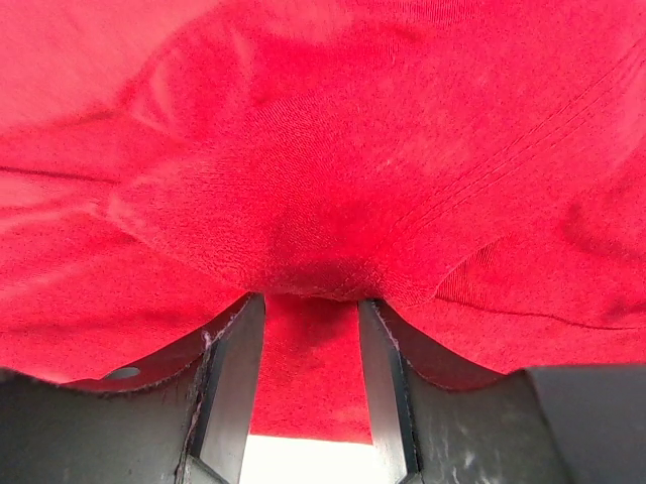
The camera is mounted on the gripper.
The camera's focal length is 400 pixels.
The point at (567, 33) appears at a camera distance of 0.122 m.
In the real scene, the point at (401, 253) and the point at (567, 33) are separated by 0.086 m, point to point.
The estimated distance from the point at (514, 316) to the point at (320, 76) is 0.123 m.
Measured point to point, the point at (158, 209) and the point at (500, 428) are 0.124 m apart.
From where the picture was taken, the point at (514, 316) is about 0.167 m away.
